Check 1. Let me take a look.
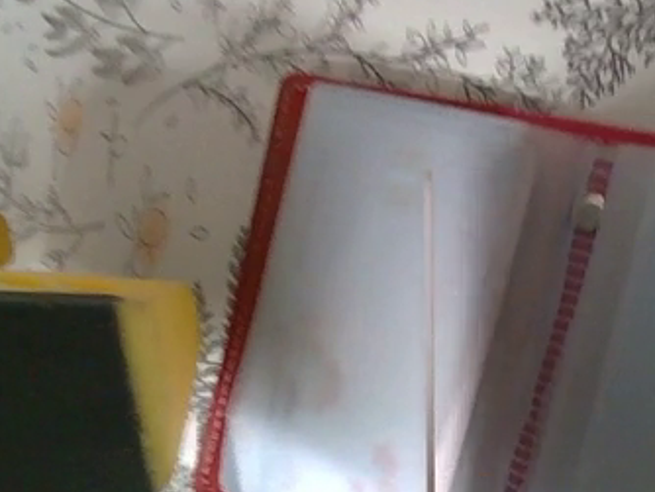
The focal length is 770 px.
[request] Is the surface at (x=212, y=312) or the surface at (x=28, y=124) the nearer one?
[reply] the surface at (x=212, y=312)
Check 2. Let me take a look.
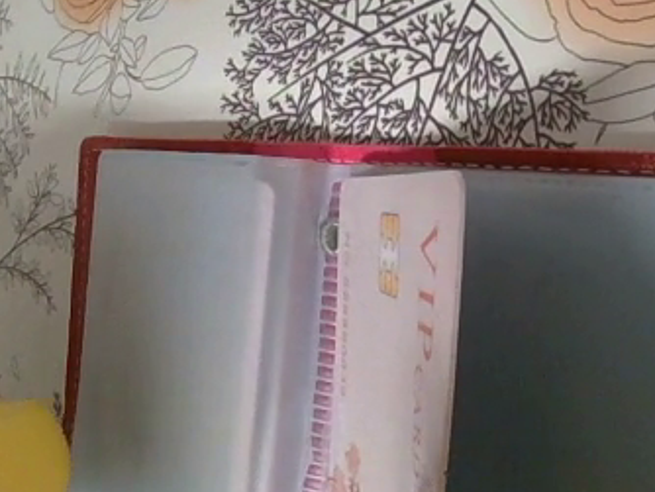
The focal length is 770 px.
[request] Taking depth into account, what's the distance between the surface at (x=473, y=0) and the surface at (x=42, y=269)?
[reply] approximately 5.6 in
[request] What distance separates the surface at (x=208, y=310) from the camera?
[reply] approximately 5.6 in
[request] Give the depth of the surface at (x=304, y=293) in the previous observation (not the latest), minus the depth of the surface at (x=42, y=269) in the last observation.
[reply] -1.4 in
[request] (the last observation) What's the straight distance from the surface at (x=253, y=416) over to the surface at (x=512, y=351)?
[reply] approximately 2.0 in
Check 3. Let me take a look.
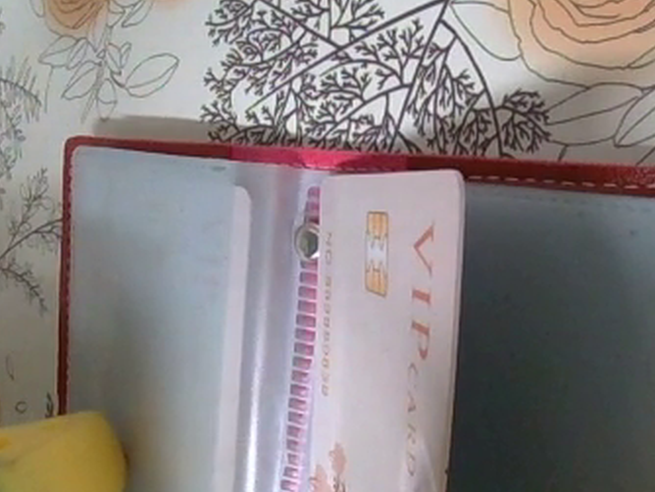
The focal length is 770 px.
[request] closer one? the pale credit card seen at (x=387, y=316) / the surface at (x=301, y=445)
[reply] the pale credit card seen at (x=387, y=316)
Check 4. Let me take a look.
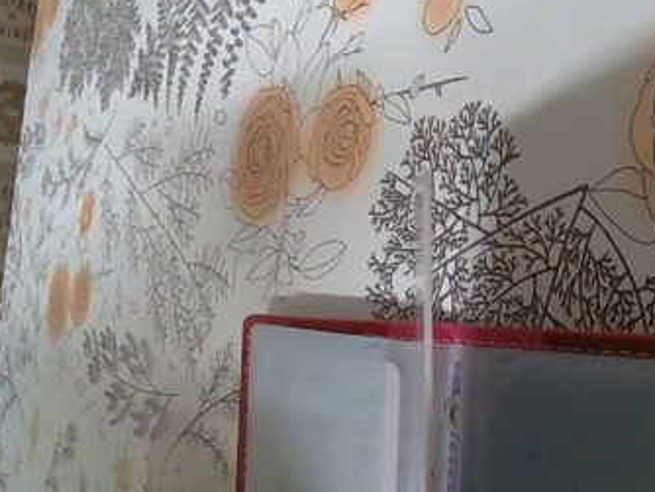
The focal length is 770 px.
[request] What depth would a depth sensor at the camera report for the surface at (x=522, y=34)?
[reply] approximately 5.5 in
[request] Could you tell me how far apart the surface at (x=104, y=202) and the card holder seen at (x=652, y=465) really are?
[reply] approximately 11.4 in
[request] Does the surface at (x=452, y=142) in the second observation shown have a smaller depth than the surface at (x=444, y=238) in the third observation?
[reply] nope
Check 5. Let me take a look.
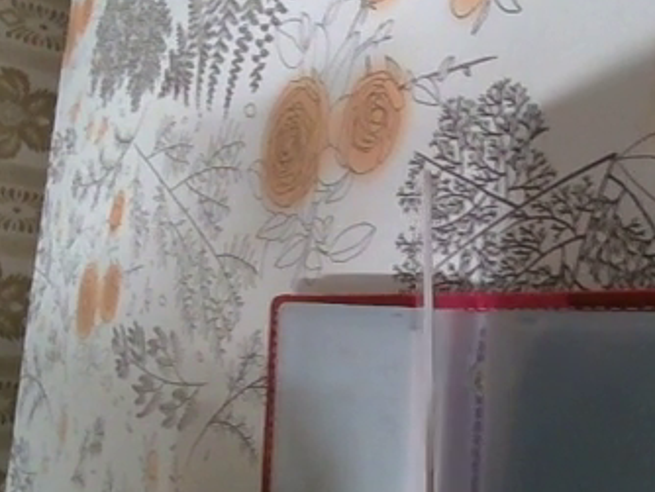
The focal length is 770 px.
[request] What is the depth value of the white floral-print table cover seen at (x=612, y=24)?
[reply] approximately 5.0 in
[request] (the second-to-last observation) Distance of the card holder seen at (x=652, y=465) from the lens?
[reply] approximately 4.0 in
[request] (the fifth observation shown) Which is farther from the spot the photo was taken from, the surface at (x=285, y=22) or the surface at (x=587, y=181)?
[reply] the surface at (x=285, y=22)
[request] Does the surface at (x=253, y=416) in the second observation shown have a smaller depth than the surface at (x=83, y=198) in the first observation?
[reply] yep
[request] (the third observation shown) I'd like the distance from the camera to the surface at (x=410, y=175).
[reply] approximately 3.8 in
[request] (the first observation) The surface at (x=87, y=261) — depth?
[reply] approximately 9.4 in
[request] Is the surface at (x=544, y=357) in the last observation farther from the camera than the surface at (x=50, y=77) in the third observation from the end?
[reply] nope
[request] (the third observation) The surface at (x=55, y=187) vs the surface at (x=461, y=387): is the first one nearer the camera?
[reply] nope
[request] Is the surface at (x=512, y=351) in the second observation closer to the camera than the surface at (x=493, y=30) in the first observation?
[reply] yep
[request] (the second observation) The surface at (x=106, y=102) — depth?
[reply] approximately 7.6 in
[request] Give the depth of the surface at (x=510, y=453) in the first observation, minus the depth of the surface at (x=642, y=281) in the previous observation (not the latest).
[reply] 1.0 in
